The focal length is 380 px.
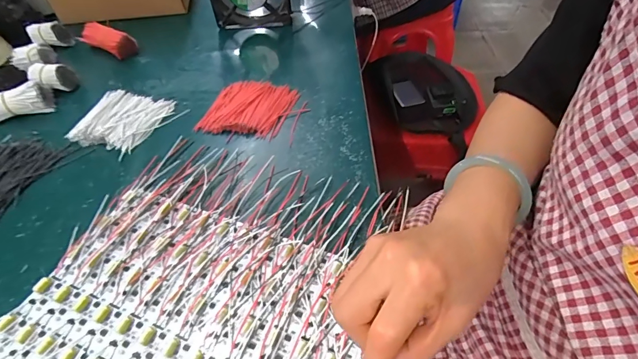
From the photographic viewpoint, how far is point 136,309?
0.303 meters

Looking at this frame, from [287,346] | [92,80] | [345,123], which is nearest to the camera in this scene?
[287,346]

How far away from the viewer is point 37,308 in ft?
1.008

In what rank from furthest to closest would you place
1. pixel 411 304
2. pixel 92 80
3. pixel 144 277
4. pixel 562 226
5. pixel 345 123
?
pixel 92 80
pixel 345 123
pixel 144 277
pixel 562 226
pixel 411 304

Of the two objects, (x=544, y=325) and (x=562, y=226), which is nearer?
(x=562, y=226)

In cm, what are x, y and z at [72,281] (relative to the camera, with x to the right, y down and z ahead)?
(-21.1, 8.7, 32.3)

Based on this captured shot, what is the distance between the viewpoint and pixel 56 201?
38.5cm

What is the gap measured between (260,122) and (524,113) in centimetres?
27.9

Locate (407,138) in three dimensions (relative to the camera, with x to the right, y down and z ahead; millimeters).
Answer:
(177, -81, 755)

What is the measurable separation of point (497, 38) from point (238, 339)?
2.318 metres

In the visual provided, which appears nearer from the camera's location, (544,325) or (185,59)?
(544,325)

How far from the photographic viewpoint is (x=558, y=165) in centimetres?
24.9

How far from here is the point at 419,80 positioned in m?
0.804

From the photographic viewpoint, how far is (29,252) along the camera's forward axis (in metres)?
0.346

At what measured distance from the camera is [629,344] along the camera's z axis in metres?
0.222

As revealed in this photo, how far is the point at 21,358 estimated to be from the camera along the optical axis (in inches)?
11.04

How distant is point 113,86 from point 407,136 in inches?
20.29

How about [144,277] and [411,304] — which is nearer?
[411,304]

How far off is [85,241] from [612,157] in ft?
1.322

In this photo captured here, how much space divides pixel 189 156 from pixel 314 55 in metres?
0.242

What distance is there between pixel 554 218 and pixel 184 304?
0.285 metres

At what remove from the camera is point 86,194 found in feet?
1.282

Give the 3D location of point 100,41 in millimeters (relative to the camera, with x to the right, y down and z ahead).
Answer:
(-321, -204, 556)
